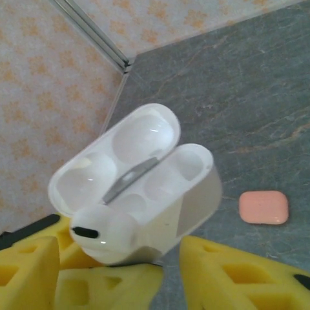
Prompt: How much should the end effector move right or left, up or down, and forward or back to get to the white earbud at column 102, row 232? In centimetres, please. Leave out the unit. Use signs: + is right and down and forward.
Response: (-0.6, -0.9, -0.2)

